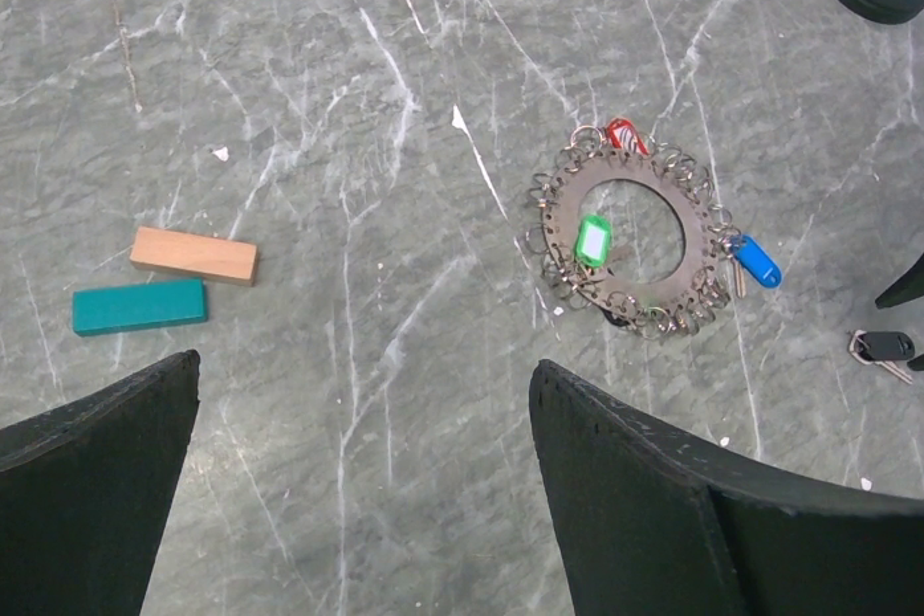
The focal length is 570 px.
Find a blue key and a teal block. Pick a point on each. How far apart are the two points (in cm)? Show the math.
Blue key: at (756, 261), depth ≈ 43.1 cm
Teal block: at (112, 310), depth ≈ 34.3 cm
Difference across the image ≈ 44.8 cm
Depth difference = 43.1 − 34.3 = 8.8 cm
Distance = √(difference across the image² + depth difference²) = √(44.8² + 8.8²) = 45.7 cm
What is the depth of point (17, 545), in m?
0.077
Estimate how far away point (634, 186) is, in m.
0.442
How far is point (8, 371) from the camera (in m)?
0.335
